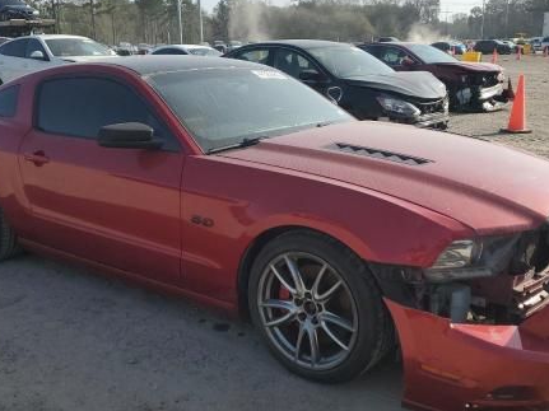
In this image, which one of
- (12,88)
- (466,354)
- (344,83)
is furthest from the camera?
(344,83)

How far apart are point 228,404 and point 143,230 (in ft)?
3.90

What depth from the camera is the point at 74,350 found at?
137 inches

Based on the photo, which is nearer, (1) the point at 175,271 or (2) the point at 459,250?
(2) the point at 459,250

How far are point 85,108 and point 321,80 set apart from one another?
557cm

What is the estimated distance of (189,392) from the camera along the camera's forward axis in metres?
3.03

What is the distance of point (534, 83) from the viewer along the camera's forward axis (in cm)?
2115

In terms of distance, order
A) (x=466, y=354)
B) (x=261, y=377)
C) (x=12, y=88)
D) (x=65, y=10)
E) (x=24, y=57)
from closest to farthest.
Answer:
1. (x=466, y=354)
2. (x=261, y=377)
3. (x=12, y=88)
4. (x=24, y=57)
5. (x=65, y=10)

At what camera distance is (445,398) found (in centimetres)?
257

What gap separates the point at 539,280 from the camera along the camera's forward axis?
2813 millimetres

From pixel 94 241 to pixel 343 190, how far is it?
183 centimetres

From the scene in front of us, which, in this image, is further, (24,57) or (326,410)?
(24,57)

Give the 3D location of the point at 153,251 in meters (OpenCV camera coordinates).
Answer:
(-0.70, 0.27, 3.60)

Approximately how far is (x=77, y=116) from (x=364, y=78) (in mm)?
5869

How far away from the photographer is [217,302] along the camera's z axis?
341cm

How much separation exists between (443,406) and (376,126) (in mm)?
2069

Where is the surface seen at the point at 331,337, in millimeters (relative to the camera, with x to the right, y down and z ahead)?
(275, 636, 2962)

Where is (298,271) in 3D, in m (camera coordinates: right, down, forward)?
(0.12, 0.32, 3.02)

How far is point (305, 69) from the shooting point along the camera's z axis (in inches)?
368

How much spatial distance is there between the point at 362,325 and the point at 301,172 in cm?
81

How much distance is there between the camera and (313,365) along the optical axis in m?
3.03

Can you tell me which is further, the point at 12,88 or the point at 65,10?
the point at 65,10

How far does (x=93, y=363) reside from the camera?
10.9 feet
